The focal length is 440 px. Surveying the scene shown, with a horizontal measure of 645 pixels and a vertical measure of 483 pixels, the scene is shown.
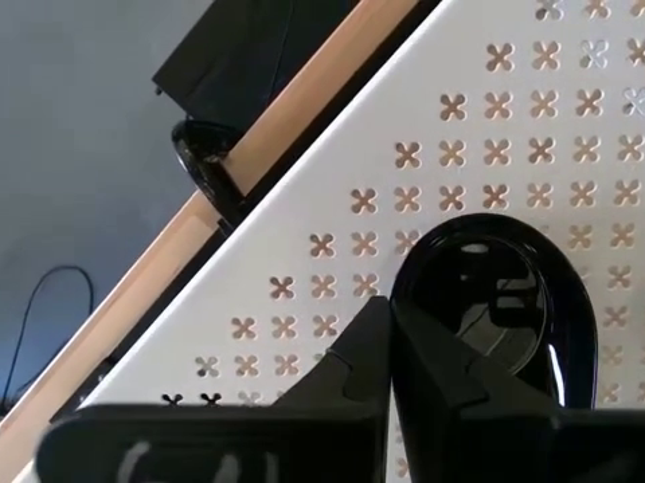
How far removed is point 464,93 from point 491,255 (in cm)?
4.1

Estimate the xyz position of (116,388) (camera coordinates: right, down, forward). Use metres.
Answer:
(-0.058, 0.041, 0.126)

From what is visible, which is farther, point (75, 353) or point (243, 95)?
point (75, 353)

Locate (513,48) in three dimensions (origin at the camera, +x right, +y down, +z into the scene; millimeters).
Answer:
(45, -45, 98)

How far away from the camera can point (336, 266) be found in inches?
4.45

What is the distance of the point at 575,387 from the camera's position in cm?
11.1

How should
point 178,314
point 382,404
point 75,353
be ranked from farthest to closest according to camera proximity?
point 75,353 > point 178,314 > point 382,404

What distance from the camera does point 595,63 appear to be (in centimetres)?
9.7

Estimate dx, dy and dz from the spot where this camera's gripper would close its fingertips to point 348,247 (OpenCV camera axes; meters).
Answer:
(-0.012, -0.018, 0.003)

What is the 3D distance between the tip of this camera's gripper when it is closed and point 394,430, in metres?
0.04

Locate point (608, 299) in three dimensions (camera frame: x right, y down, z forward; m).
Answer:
(0.076, 0.015, 0.109)

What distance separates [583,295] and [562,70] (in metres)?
0.06

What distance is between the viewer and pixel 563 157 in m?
0.10

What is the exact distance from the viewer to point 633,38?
95mm

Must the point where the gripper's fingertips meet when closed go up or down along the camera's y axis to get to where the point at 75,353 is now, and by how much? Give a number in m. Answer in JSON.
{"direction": "down", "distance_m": 0.051}

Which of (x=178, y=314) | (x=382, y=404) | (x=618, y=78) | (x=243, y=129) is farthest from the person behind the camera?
(x=243, y=129)

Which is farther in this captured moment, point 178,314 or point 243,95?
point 243,95

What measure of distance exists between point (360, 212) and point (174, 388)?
0.236 ft

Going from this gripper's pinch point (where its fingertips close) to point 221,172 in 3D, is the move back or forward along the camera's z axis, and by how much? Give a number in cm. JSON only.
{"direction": "forward", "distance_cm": 13.3}

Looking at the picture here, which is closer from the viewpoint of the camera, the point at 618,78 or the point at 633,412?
the point at 633,412

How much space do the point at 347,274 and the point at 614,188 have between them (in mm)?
71

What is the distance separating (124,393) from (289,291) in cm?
5.6

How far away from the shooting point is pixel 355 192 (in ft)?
0.36

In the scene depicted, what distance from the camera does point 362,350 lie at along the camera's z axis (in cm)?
7.4

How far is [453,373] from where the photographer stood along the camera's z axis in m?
0.07

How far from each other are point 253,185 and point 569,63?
0.584 feet

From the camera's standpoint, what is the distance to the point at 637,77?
0.10m
